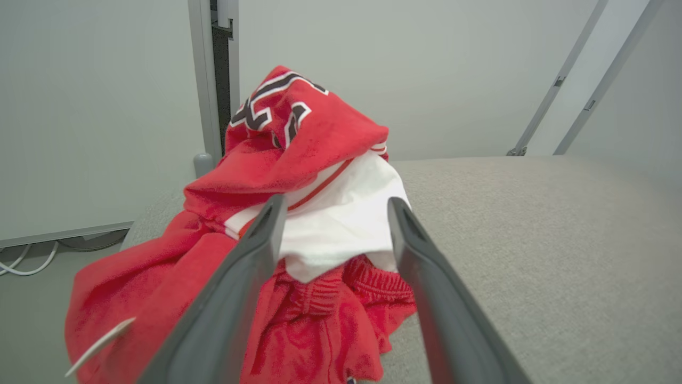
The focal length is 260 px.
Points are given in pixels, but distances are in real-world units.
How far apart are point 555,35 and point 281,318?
1086mm

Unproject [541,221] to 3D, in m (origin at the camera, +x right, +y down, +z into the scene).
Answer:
(0.258, 0.040, 0.325)

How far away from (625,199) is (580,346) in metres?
0.41

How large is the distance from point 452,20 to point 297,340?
72.8cm

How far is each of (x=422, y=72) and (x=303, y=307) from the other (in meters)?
0.68

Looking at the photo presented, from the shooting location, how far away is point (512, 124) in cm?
95.7

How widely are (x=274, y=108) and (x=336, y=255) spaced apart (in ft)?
0.29

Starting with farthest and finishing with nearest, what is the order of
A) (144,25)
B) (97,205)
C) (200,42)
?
1. (97,205)
2. (200,42)
3. (144,25)

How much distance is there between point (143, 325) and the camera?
0.09 meters

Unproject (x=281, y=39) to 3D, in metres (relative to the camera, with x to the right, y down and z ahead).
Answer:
(-0.110, -0.285, 0.488)

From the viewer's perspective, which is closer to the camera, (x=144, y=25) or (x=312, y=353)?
(x=312, y=353)

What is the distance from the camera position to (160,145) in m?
0.51

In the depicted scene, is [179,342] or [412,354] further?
[412,354]

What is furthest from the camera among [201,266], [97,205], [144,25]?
[97,205]

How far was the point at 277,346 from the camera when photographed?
0.407 ft

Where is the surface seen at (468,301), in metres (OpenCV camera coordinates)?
(0.032, 0.028, 0.064)

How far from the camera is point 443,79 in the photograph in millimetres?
698

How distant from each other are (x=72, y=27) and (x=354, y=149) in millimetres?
509

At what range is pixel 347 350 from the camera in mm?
132

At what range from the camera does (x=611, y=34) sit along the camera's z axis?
2.473 feet

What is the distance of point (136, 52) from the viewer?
1.346ft

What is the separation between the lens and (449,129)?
833 millimetres

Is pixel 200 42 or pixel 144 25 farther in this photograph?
pixel 200 42
